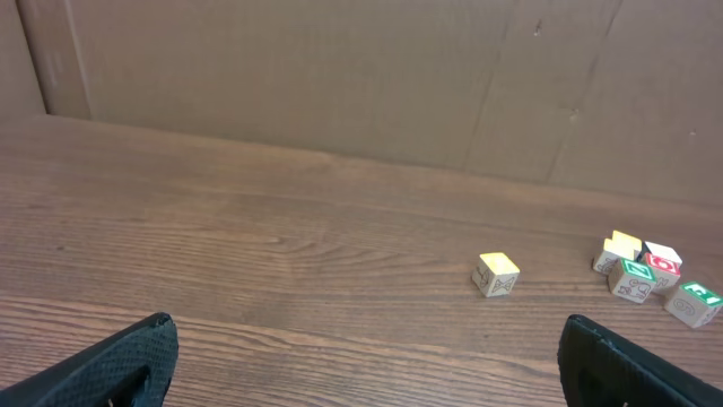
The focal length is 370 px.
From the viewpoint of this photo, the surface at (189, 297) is 12.4 inches away.
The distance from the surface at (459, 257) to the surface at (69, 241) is 15.8 inches.
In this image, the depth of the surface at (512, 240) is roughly 18.0 inches.
